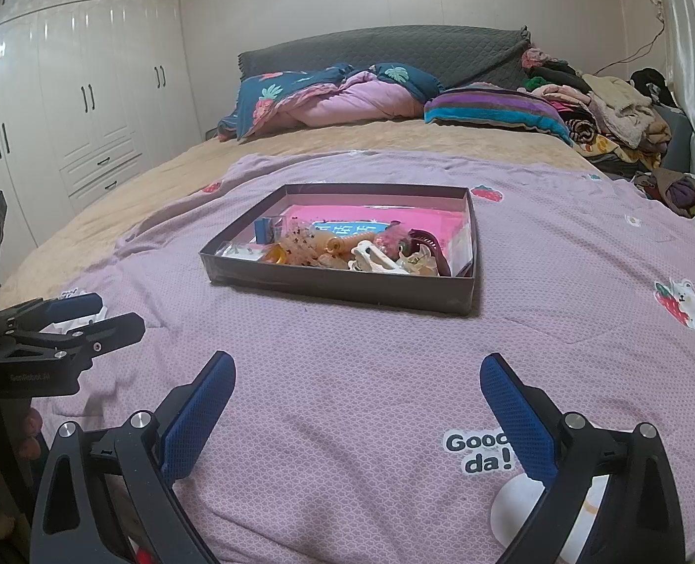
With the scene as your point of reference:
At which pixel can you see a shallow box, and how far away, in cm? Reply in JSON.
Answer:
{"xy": [341, 286], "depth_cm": 28.3}

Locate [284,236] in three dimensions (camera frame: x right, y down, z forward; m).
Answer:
(-0.071, -0.052, 0.338)

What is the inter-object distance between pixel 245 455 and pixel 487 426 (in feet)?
0.534

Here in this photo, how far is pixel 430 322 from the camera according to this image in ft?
0.842

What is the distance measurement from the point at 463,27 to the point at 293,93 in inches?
55.33

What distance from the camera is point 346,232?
1.303 ft

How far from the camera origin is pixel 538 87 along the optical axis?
120.8 cm

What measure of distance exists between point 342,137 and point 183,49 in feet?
8.247

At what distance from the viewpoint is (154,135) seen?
2014 mm

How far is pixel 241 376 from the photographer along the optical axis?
22.9 centimetres

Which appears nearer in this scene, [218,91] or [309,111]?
[309,111]

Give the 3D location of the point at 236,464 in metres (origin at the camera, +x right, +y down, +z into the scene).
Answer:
(-0.076, 0.124, 0.169)

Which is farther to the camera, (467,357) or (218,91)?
(218,91)

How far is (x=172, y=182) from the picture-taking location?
89.6cm

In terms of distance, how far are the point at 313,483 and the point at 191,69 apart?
327.3 cm

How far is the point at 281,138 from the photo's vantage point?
47.26 inches

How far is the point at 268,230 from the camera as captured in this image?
13.24 inches

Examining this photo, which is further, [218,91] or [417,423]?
[218,91]
